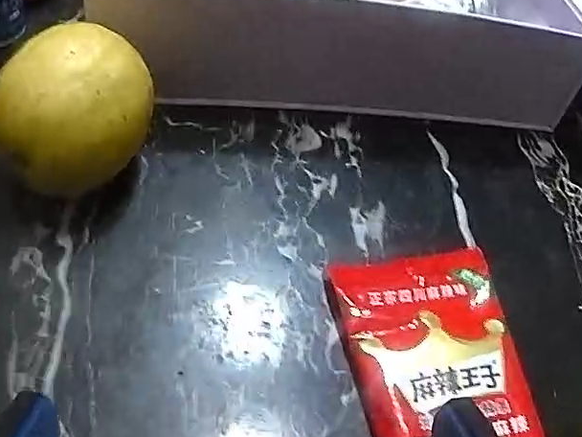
What width must the gripper clear to close on the yellow lemon? Tell me briefly. A gripper closing on the yellow lemon needs an opening of about 5.5 cm.
What's the range from the camera to the yellow lemon? Tell me briefly. The yellow lemon sits 16.9 cm from the camera.
